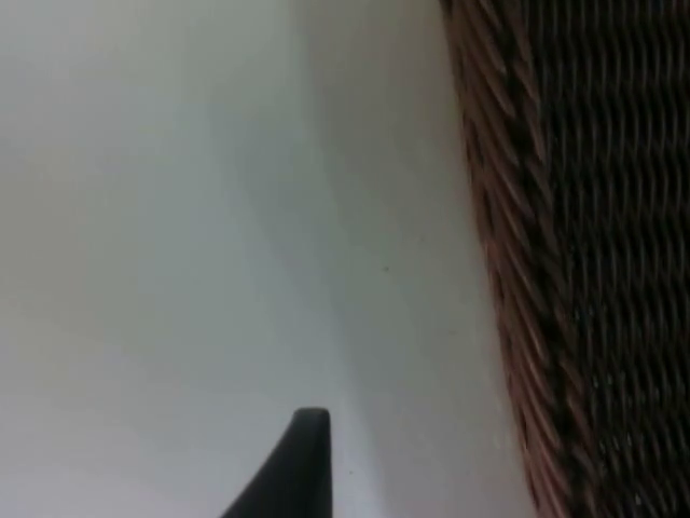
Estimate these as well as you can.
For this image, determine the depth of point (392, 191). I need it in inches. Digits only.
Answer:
9
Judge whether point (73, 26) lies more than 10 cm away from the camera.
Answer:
Yes.
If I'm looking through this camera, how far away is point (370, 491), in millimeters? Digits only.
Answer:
227
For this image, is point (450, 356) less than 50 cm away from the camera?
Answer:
Yes.
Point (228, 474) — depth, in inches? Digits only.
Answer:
9
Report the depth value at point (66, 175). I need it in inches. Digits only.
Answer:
8
